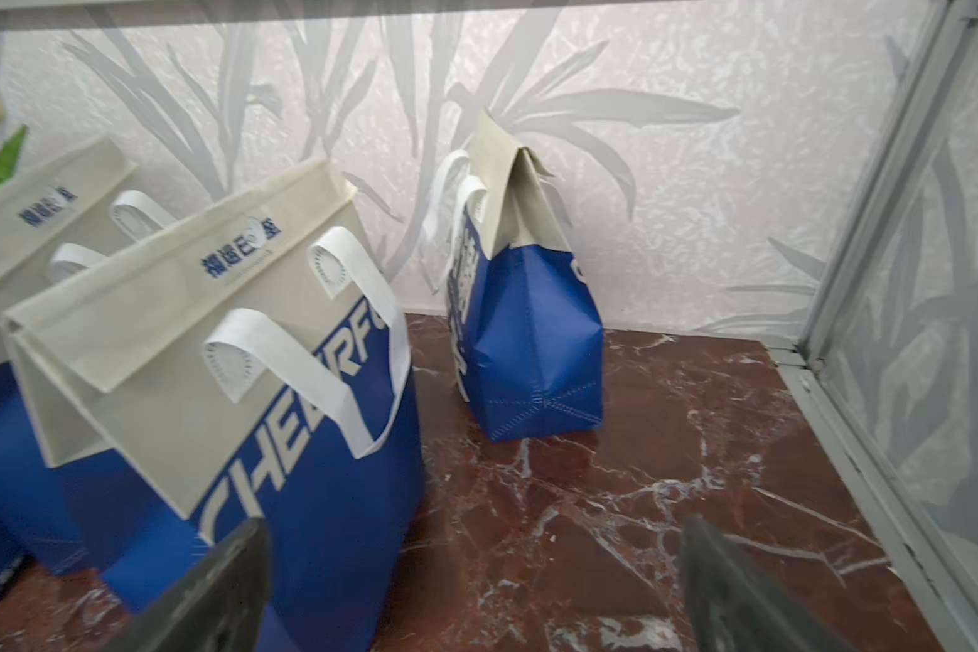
how far is the hand from the white strap at (73, 258) at the finger tips
(Unit: cm) Number only.

31.4

From fingertips to the takeout bag at (211, 363), what's the distance? (Unit: cm) Number only.

15.3

